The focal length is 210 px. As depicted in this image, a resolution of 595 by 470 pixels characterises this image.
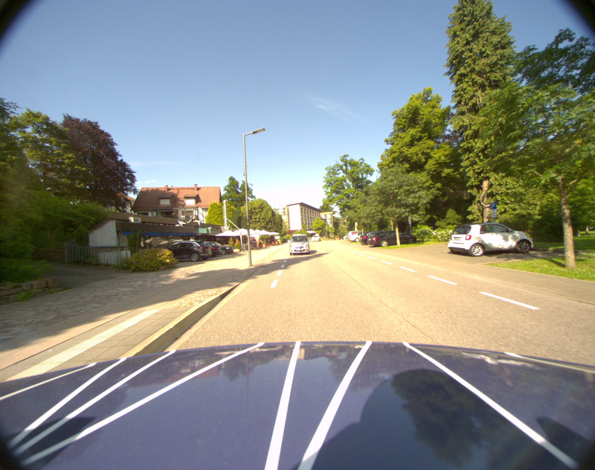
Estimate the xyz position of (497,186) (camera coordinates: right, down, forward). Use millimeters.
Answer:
(20608, -5305, 21703)

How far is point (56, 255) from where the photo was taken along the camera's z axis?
1047cm

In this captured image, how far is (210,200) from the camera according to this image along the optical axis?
2010 inches

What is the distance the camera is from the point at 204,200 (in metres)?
50.8

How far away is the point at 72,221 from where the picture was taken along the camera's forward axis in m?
11.7

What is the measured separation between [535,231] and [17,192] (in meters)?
23.9

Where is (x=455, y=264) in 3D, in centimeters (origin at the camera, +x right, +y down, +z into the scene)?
(681, 120, 909)

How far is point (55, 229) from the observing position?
11504mm

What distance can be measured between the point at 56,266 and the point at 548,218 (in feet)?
85.1

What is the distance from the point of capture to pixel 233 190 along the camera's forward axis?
71.0 metres

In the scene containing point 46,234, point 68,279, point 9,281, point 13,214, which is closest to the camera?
point 9,281

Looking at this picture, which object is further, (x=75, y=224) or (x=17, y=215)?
(x=75, y=224)

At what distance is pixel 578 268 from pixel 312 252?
1474 cm

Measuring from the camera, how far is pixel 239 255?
20225 millimetres

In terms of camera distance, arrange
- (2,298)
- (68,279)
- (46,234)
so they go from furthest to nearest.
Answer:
(46,234) > (68,279) > (2,298)

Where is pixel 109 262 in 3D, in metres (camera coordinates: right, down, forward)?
(-10.17, 1.36, 11.22)

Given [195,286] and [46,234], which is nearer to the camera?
[195,286]

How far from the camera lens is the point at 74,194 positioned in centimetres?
3132

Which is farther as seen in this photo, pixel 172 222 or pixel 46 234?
pixel 172 222

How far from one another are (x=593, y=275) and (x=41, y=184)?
3966 centimetres

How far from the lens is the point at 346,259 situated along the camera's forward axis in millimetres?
12806

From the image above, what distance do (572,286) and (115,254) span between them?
678 inches

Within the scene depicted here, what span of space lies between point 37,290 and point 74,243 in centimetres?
668
